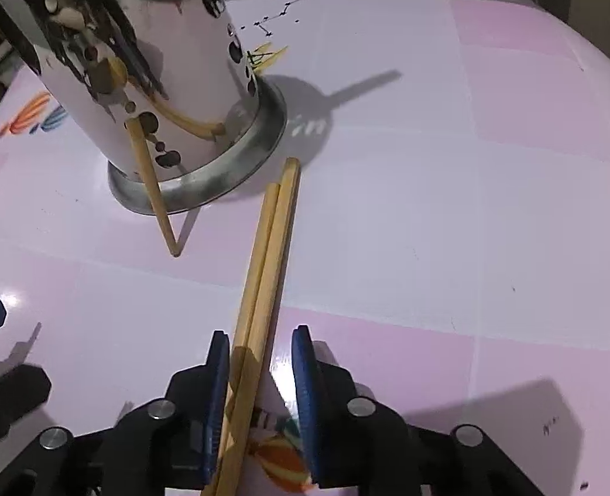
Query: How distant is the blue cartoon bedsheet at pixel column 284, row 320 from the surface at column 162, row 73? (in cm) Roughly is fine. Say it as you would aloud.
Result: Can't see any blue cartoon bedsheet.
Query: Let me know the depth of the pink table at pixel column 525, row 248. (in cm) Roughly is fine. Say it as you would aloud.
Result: Fourteen centimetres.
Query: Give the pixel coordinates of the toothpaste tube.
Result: Toothpaste tube not found.
